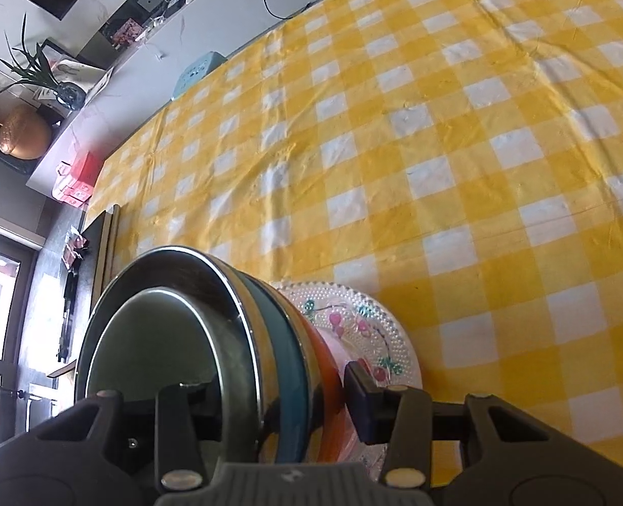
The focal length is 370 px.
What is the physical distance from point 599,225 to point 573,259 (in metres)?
0.026

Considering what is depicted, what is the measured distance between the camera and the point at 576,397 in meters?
0.136

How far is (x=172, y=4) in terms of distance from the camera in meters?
1.263

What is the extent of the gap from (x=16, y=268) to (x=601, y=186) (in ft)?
9.215

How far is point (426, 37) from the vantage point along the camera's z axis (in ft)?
0.920

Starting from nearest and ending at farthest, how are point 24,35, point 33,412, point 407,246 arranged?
point 407,246 → point 24,35 → point 33,412

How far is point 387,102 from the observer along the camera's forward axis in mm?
273

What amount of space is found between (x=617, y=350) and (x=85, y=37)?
2.065 meters

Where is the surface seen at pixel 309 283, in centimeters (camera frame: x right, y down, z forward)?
(-0.1, 1.8, 22.4)

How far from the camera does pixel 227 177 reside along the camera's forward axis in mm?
343

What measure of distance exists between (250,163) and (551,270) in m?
0.257

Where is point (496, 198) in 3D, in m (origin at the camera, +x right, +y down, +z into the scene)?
(0.106, -0.032, 0.198)

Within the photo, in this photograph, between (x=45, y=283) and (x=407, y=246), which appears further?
(x=45, y=283)

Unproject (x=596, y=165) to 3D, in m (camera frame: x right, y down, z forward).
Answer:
(0.163, -0.053, 0.168)

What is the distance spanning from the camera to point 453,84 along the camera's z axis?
24.6 cm

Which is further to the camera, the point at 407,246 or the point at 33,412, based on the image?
the point at 33,412

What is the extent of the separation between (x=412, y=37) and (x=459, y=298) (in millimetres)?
235

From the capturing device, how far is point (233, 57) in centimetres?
46.2

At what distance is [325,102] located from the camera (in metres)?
0.312

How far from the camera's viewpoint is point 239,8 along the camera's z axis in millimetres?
1207

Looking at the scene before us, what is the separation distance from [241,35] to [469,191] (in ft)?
4.675

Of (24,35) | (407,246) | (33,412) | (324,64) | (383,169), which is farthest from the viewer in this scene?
(33,412)

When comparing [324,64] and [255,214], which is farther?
[324,64]
